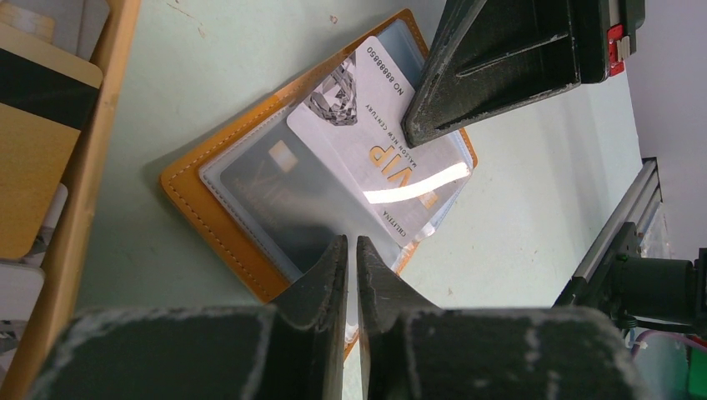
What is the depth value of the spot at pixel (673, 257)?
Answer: 61.9 centimetres
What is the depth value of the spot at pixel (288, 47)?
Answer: 15.3 centimetres
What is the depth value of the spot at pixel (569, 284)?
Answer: 33.5 centimetres
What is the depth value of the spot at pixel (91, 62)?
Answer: 9.7 centimetres
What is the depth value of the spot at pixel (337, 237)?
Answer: 14.6 centimetres
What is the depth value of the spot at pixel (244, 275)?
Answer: 13.0 centimetres
